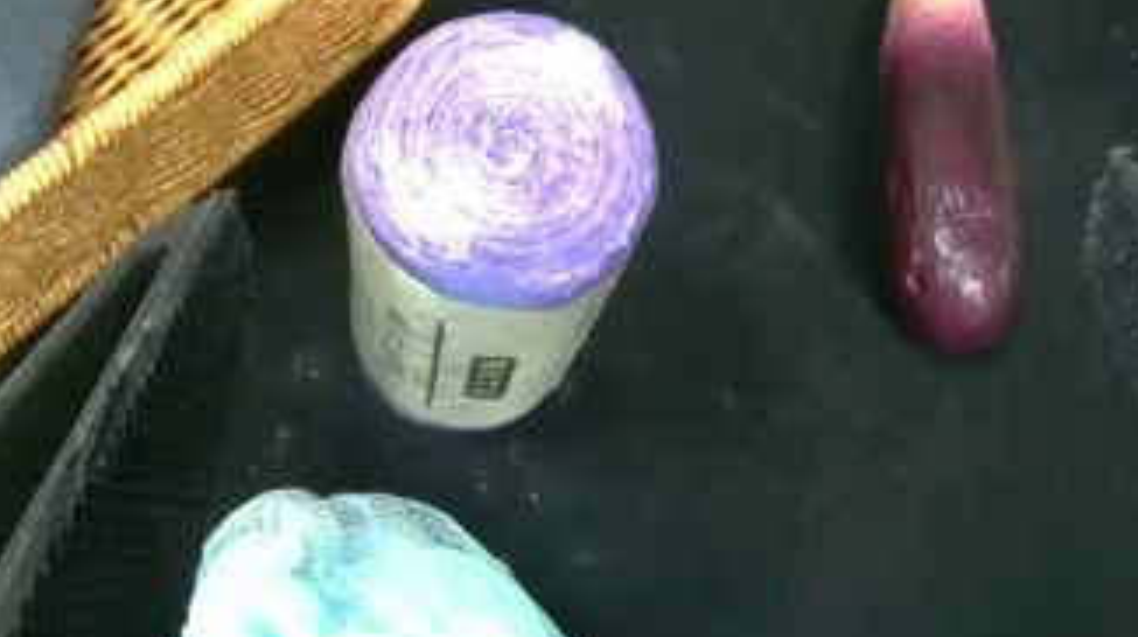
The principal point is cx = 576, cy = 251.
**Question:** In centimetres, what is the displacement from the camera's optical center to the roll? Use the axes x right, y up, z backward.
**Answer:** -1.5, 1.7, -22.3

